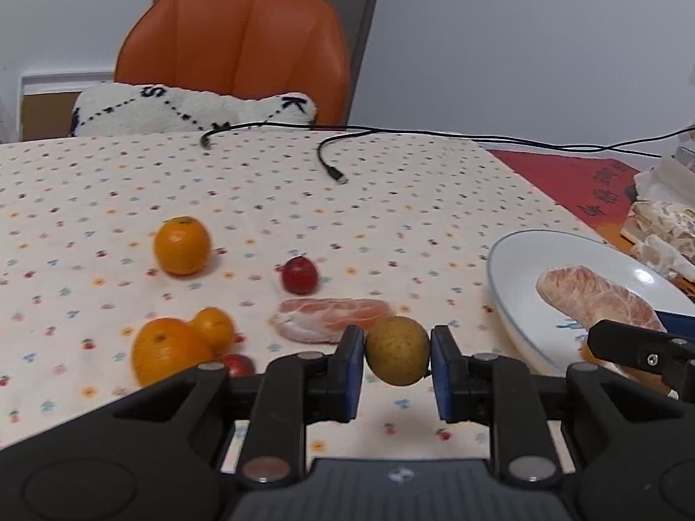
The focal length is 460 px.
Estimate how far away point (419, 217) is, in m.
0.431
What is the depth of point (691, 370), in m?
0.132
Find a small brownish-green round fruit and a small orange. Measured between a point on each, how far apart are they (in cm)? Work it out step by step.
Small brownish-green round fruit: at (398, 351), depth ≈ 14.9 cm
Small orange: at (182, 243), depth ≈ 26.0 cm
Difference across the image ≈ 13.9 cm
Depth difference = 26.0 − 14.9 = 11.1 cm
Straight-line distance = √(difference across the image² + depth difference²) = √(13.9² + 11.1²) = 17.8 cm
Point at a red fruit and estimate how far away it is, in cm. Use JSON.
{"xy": [300, 277], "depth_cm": 28.5}
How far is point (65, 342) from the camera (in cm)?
19.4
